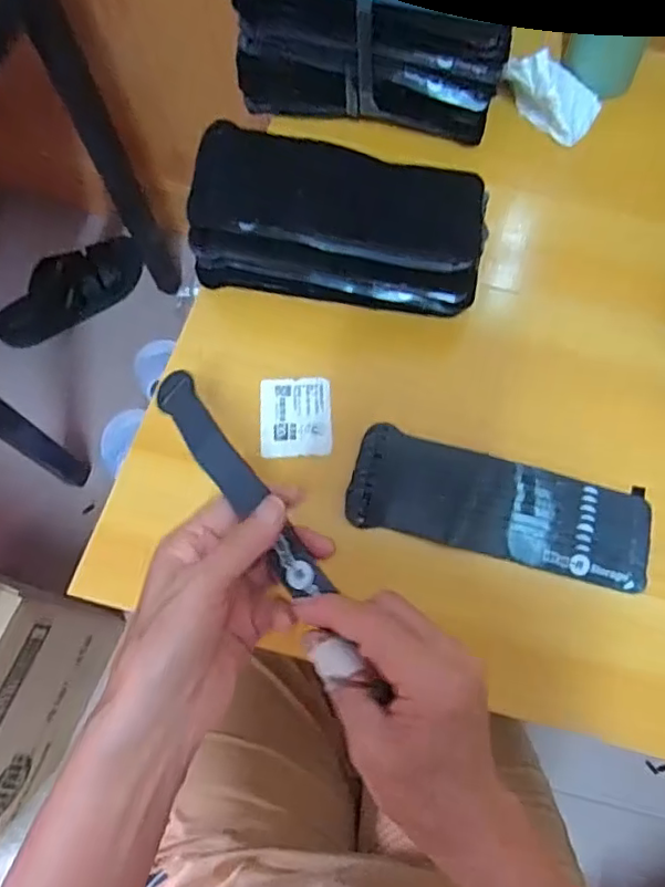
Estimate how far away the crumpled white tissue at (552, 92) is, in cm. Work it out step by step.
Endpoints: (509, 59), (587, 132)
Actual size ≈ 8.9 cm
Size in the image = √((587 - 509)² + (132 - 59)²) = 107 px
Focal length ≈ 630 px
Depth = focal length × actual size / size in the image = 630 × 8.9 / 107 = 52.4 cm
